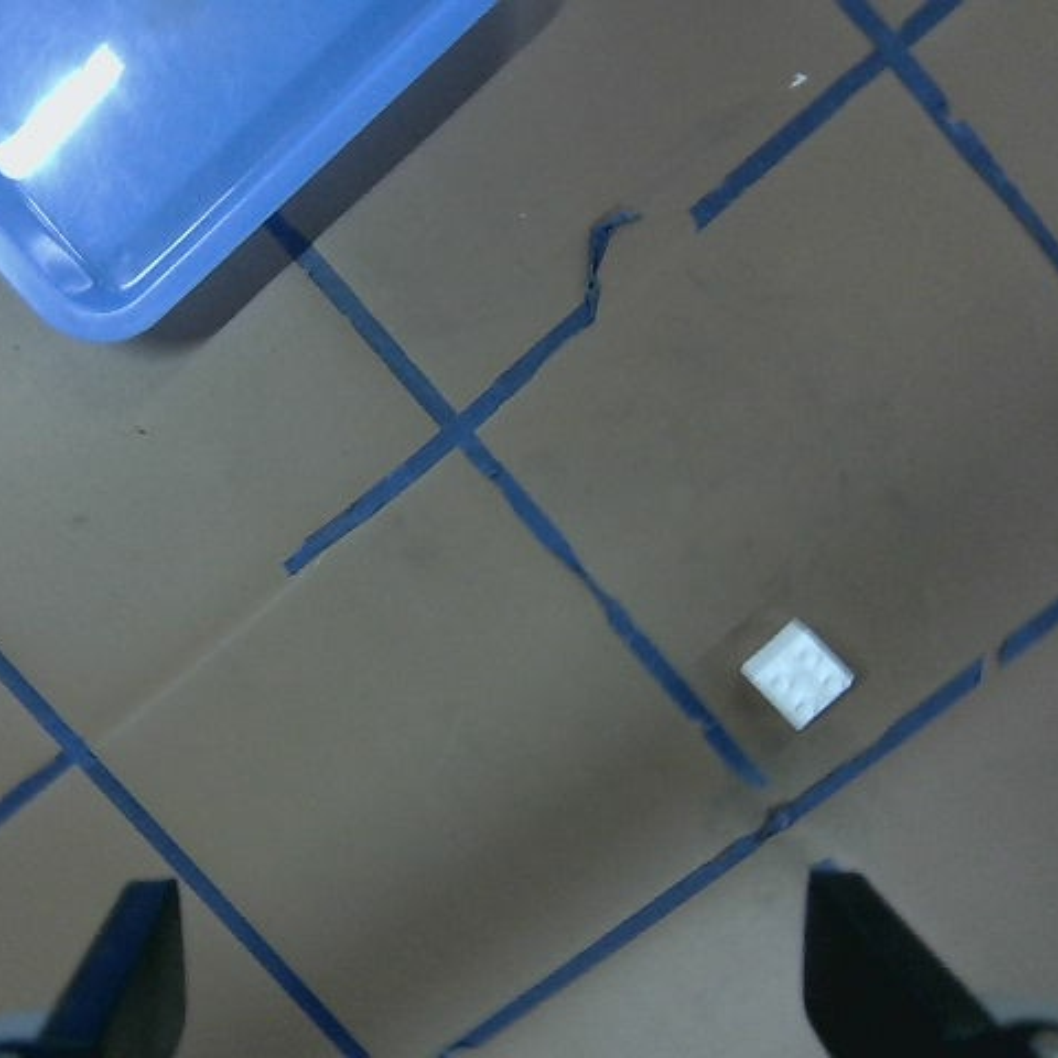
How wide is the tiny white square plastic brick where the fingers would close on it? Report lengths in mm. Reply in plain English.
It's about 38 millimetres across.

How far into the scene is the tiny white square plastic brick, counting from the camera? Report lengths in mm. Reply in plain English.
Roughly 456 millimetres from the viewpoint.

